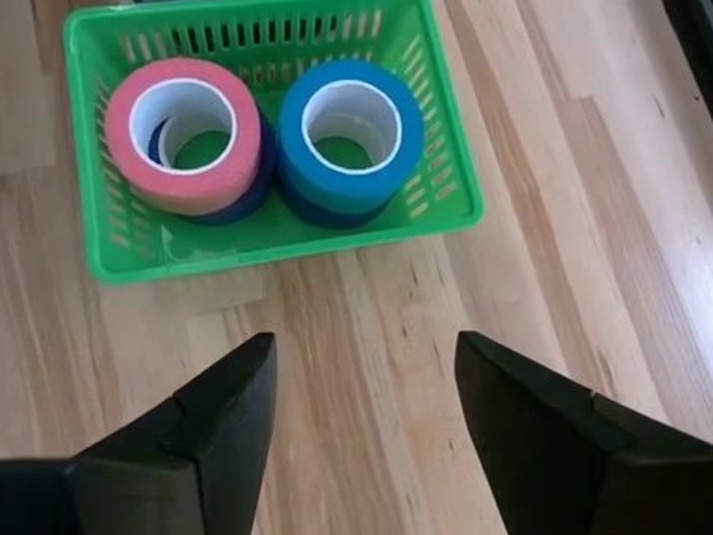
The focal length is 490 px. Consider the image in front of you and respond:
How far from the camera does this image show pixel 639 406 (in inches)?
10.02

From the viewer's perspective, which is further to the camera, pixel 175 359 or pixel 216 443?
pixel 175 359

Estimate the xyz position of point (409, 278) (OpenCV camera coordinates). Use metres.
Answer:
(0.026, 0.005, 0.247)

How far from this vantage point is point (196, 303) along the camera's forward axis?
0.23m

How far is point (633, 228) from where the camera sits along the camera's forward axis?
0.28 metres

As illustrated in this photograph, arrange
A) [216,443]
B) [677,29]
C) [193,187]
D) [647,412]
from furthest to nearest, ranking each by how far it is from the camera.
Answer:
1. [677,29]
2. [647,412]
3. [193,187]
4. [216,443]

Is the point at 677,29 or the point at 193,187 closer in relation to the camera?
the point at 193,187

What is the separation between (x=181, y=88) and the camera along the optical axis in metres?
0.20

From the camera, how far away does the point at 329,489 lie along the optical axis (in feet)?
0.72

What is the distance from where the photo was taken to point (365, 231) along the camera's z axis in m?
0.24

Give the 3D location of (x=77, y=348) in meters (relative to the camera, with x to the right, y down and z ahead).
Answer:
(-0.126, 0.037, 0.211)

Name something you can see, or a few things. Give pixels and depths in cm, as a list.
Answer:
- green bin (124, 252): 18.6 cm

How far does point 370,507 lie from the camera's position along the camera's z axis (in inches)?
8.70

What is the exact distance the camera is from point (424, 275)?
24.8 centimetres

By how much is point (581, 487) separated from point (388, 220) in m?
0.19

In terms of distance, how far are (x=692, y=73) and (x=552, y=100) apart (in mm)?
95

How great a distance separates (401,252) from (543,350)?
8.7 cm

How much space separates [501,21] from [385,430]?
23.7 cm
